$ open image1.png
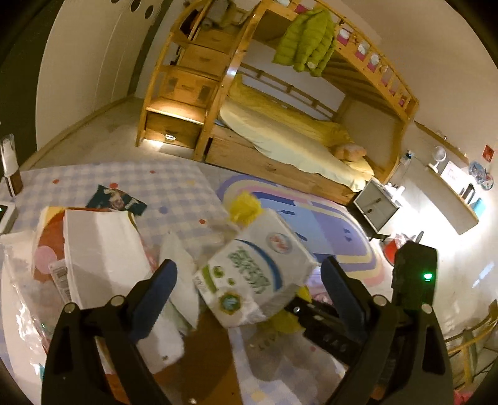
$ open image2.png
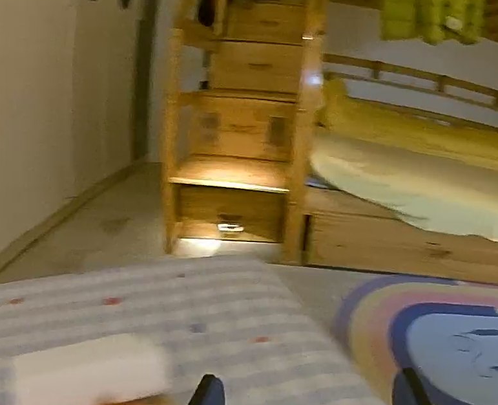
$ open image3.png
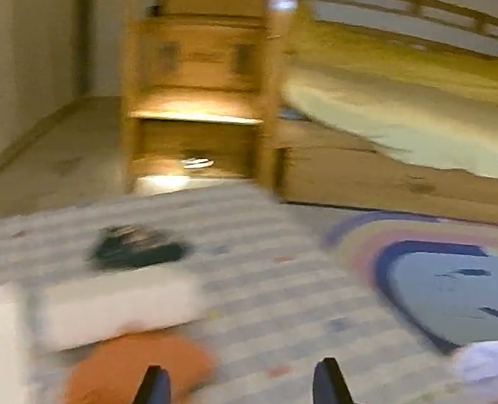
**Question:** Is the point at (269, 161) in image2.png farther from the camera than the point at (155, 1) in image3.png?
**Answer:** no

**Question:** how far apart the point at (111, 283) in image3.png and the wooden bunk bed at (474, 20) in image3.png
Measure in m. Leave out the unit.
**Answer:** 2.99

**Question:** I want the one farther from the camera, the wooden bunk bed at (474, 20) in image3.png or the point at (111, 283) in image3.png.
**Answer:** wooden bunk bed at (474, 20) in image3.png

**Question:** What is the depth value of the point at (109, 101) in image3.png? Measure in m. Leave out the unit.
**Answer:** 2.59

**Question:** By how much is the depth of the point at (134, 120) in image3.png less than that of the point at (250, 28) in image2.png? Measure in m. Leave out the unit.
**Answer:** 0.74

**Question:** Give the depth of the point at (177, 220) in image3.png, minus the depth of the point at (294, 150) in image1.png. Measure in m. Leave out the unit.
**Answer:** -0.85

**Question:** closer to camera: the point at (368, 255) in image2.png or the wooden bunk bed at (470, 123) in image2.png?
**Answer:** point at (368, 255) in image2.png

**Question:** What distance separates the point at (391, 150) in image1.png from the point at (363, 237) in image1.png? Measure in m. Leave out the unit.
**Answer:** 1.15

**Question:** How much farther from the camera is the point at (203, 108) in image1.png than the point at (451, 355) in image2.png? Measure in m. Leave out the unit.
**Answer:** 0.41

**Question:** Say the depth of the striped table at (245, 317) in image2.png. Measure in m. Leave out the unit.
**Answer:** 0.36

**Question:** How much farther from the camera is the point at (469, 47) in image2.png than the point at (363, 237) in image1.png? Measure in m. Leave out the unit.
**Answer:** 0.85

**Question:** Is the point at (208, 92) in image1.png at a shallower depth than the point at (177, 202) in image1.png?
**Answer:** no

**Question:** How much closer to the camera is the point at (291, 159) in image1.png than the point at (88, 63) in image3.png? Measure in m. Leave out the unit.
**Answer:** 1.18

